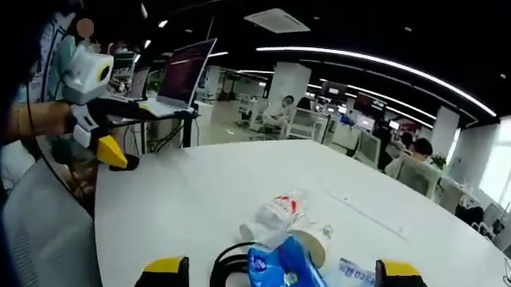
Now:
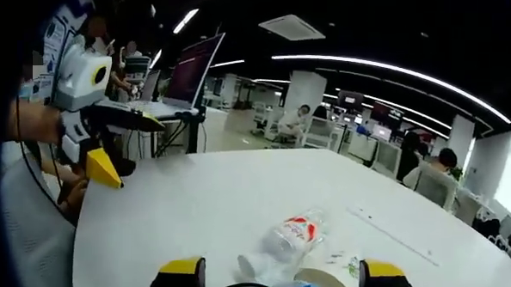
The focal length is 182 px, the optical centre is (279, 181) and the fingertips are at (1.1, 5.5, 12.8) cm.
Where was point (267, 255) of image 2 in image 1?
[260, 225]
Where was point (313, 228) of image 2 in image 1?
[295, 204]
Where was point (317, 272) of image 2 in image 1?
[299, 232]
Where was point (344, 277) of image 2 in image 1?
[319, 237]
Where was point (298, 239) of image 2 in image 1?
[283, 211]
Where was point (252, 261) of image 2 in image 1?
[251, 228]
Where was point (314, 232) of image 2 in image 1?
[296, 207]
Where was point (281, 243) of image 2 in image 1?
[271, 215]
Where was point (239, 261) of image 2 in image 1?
[240, 229]
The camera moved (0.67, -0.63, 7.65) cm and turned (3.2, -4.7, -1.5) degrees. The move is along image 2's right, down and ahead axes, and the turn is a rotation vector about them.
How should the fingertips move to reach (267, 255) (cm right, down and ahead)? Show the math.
Same point in image 1: (260, 225)
Lens distortion: too large to triangulate
Depth ≈ 23.6 cm
Right of the camera ≈ -1.6 cm
Down from the camera ≈ 10.3 cm
Offset = (right, down, depth) − fingertips = (-1.6, 10.3, 23.6) − (1.1, 5.5, 12.8) = (-2.7, 4.8, 10.8) cm
Would closing now pinch that exact spot? no
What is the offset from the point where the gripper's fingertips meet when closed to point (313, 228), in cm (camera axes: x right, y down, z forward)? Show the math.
Same point in image 1: (295, 204)
Lens distortion: too large to triangulate
Depth ≈ 25.5 cm
Right of the camera ≈ 4.9 cm
Down from the camera ≈ 7.0 cm
Offset = (right, down, depth) − fingertips = (4.9, 7.0, 25.5) − (1.1, 5.5, 12.8) = (3.8, 1.5, 12.7) cm
Would closing now pinch that exact spot? no
